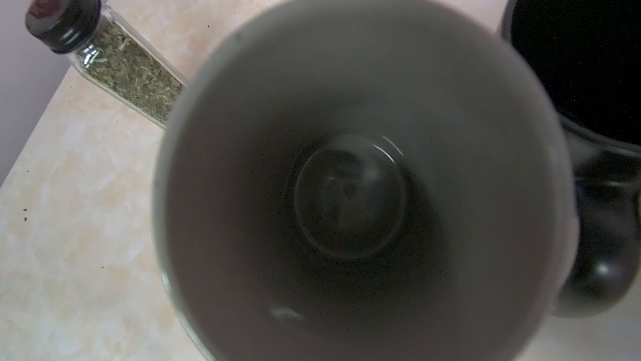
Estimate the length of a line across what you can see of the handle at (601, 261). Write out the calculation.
Actual size ≈ 4.2 cm
Edge pixels: (592, 314), (615, 183)
Size in the image = √((615 − 592)² + (314 − 183)²) = 133 px
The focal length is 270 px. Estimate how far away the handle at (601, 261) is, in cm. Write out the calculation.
Distance = focal length × actual size ÷ size in the image = 270 × 4.2 ÷ 133 = 8.5 cm
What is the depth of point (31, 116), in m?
0.355
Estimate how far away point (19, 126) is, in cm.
34.9
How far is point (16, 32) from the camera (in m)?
0.326
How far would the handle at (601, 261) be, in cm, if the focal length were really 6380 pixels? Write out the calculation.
Distance = focal length × actual size ÷ size in the image = 6380 × 4.2 ÷ 133 = 201.5 cm
